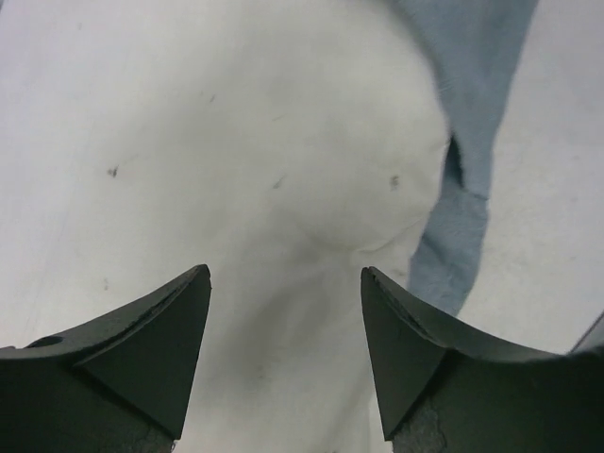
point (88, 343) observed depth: 7.1 centimeters
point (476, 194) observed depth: 31.6 centimeters
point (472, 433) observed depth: 6.0 centimeters
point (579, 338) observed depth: 35.5 centimeters
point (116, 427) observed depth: 7.5 centimeters
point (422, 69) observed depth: 21.0 centimeters
